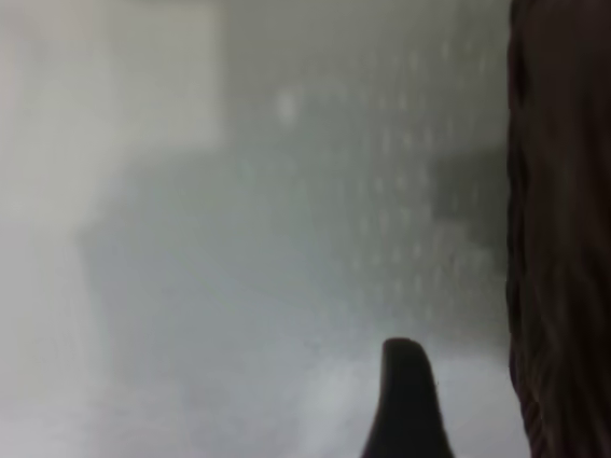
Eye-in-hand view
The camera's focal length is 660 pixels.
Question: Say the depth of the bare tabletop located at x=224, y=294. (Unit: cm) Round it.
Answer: About 20cm from the camera.

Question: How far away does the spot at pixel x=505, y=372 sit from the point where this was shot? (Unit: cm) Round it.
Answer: It's about 22cm away.

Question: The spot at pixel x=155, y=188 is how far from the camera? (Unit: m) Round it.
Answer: I'd estimate 0.19m.

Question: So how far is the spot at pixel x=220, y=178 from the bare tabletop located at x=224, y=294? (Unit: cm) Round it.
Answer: approx 4cm

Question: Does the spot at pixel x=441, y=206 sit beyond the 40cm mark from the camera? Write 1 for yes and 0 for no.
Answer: 0

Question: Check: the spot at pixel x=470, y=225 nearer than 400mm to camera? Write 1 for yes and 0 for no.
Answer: 1

